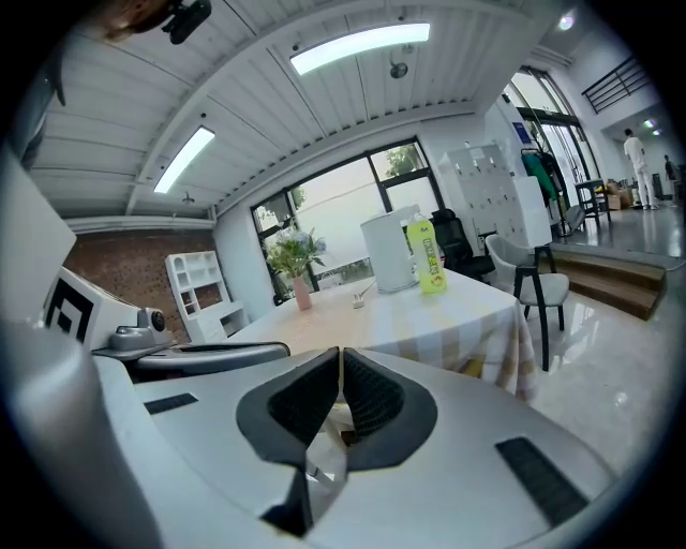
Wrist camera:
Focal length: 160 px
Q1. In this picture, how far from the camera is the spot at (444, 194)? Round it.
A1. roughly 2.2 m

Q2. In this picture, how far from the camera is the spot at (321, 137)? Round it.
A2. roughly 2.1 m

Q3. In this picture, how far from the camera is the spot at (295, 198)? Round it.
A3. roughly 2.9 m

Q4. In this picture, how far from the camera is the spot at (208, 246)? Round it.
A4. roughly 3.0 m

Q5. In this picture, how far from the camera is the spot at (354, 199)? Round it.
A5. roughly 2.7 m

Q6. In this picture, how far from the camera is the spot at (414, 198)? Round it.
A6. roughly 2.4 m

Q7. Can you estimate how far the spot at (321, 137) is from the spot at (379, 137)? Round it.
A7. roughly 1.0 m

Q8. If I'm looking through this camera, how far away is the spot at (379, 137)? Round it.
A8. roughly 2.1 m

